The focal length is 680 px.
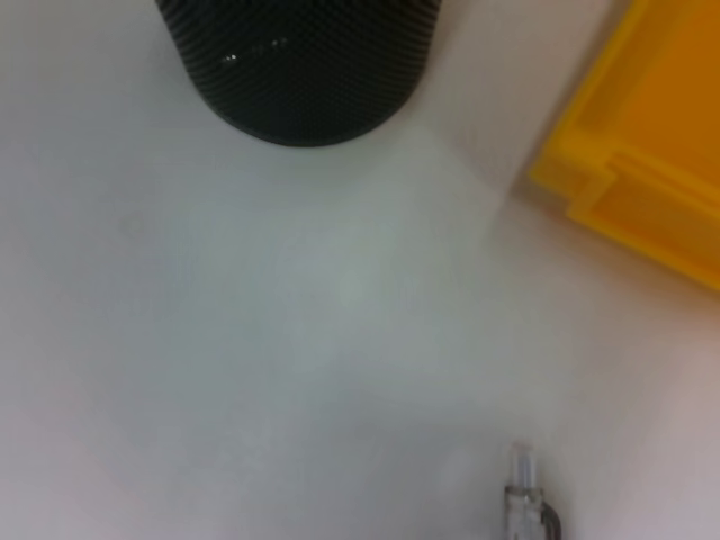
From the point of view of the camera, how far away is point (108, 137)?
0.683ft

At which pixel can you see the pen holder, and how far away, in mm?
(298,68), 163 mm

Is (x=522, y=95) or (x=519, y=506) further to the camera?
(x=522, y=95)

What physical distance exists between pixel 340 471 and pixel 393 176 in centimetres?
8.9

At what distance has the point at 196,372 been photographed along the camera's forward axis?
0.645ft

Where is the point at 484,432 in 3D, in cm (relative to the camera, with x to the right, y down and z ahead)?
(3.3, 4.6, 19.6)

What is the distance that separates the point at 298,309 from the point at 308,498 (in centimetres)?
5.3

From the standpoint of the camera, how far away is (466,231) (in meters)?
0.207

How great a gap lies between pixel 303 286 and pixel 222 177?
42 millimetres

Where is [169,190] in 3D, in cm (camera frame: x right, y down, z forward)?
(-6.0, -2.4, 20.6)

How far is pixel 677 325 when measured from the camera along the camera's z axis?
0.669 ft

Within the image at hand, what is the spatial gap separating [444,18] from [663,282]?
0.107 m

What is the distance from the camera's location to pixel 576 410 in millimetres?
198

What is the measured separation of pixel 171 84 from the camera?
0.696 ft

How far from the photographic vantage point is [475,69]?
0.217 metres

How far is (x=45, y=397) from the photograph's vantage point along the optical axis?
0.194 metres
